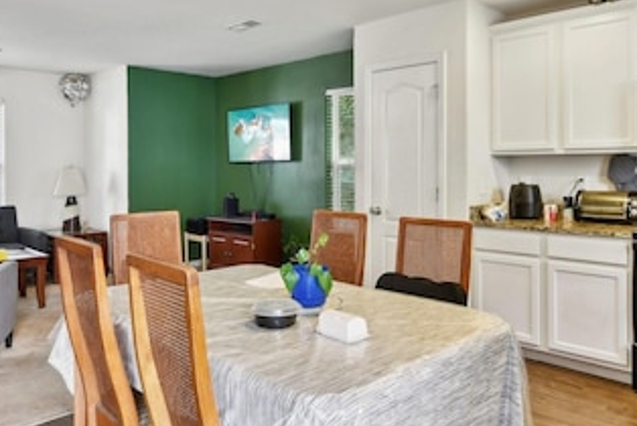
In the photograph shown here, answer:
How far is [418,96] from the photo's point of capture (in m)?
3.99

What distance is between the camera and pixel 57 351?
2239mm

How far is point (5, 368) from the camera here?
354 centimetres

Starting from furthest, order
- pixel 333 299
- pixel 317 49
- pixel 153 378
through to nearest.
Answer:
1. pixel 317 49
2. pixel 333 299
3. pixel 153 378

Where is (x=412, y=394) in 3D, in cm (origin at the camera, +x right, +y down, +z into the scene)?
(24, 47, 149)

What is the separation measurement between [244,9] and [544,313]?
290 centimetres

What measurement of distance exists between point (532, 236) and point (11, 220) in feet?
17.2

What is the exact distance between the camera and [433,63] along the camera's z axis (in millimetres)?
3888

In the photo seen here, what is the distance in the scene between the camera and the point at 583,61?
11.4 feet

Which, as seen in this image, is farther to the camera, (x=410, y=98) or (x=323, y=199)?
(x=323, y=199)

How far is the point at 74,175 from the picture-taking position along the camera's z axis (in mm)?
6269

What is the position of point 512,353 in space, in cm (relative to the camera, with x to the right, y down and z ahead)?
(64, 46, 189)

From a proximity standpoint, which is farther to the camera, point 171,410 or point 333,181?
point 333,181

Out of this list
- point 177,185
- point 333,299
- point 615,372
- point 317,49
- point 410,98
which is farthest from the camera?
point 177,185

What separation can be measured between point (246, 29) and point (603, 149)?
2831 mm

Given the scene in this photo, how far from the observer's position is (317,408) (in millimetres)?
1298

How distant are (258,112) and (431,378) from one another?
4.89 metres

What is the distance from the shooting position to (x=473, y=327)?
6.02 feet

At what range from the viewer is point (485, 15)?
3.88 metres

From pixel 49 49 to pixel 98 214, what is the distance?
7.06 ft

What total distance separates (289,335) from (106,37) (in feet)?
12.9

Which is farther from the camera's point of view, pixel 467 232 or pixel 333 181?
pixel 333 181

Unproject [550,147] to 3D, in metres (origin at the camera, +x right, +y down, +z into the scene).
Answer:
(1.55, -0.45, 3.69)
